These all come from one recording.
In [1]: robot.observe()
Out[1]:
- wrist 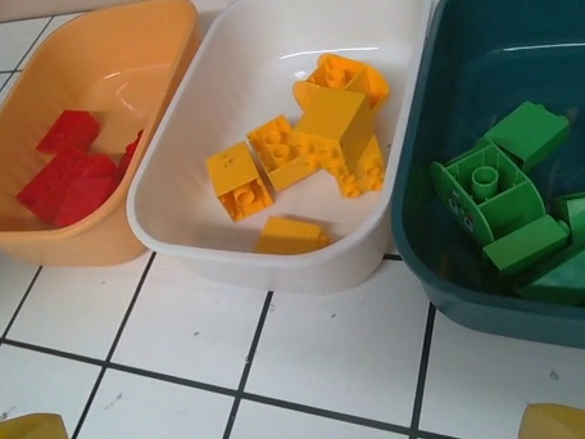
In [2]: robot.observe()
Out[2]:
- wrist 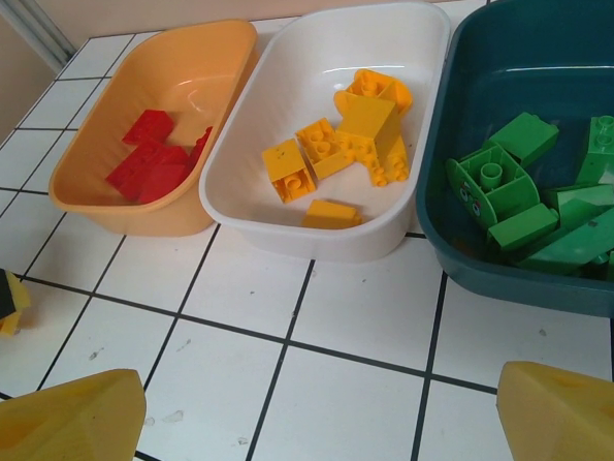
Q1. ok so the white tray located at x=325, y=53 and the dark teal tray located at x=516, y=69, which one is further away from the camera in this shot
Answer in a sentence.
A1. From the camera's viewpoint, the farther of the white tray located at x=325, y=53 and the dark teal tray located at x=516, y=69 is the white tray.

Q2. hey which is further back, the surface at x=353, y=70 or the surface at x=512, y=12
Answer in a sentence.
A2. Out of the surface at x=353, y=70 and the surface at x=512, y=12, the one further from the camera is the surface at x=353, y=70.

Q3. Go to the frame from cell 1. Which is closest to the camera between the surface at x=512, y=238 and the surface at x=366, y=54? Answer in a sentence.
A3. Between the surface at x=512, y=238 and the surface at x=366, y=54, the lens is nearest to the surface at x=512, y=238.

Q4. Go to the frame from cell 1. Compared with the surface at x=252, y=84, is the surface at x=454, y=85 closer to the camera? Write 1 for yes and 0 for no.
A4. 1

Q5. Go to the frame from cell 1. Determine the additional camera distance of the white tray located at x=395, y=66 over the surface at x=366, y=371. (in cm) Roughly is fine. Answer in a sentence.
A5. The extra depth of the white tray located at x=395, y=66 over the surface at x=366, y=371 is 12 centimeters.

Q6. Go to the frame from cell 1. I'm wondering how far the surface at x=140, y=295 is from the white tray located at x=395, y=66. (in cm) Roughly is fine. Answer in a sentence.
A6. The distance from the white tray located at x=395, y=66 to the surface at x=140, y=295 is 25 centimeters.

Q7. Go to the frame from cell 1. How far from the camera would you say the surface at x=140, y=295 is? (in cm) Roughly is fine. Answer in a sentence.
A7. The distance from the camera to the surface at x=140, y=295 comes out to 35 centimeters.

